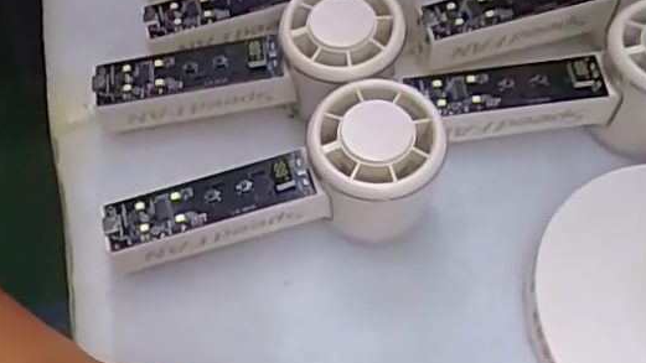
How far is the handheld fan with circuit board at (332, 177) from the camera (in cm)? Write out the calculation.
Edges: (116, 270), (438, 110)
Physical span ≈ 16.2 cm
Span in pixels = √((438 − 116)² + (270 − 110)²) = 360 px
Focal length ≈ 690 px
Distance = focal length × physical span ÷ span in pixels = 690 × 16.2 ÷ 360 = 31.1 cm
